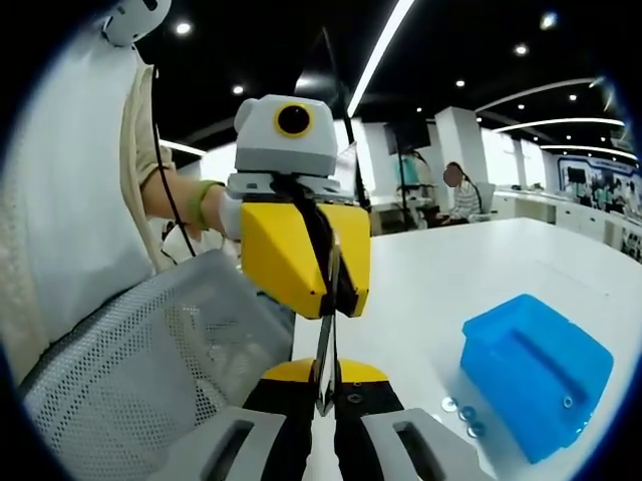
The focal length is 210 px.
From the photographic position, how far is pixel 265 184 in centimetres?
11.7

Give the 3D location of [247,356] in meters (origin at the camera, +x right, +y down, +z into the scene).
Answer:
(-0.084, 0.110, 0.204)

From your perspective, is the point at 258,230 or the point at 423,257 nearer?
the point at 258,230

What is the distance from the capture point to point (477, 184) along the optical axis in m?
1.71

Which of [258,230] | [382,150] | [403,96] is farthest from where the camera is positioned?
[382,150]

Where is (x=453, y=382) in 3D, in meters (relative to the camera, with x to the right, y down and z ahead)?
(0.128, 0.123, 0.151)

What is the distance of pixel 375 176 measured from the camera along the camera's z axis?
419.6cm

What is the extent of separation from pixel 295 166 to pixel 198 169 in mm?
4854

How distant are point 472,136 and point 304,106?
177.03 inches

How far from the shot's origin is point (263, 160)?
0.13 metres

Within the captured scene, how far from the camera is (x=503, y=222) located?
0.69 m

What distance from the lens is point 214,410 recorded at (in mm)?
135

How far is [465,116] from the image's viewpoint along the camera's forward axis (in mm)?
2669

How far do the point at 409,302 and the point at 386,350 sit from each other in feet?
0.37

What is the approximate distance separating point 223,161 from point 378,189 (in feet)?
10.99

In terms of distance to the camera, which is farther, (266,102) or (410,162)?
(410,162)

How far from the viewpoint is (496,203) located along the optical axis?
231.8 centimetres
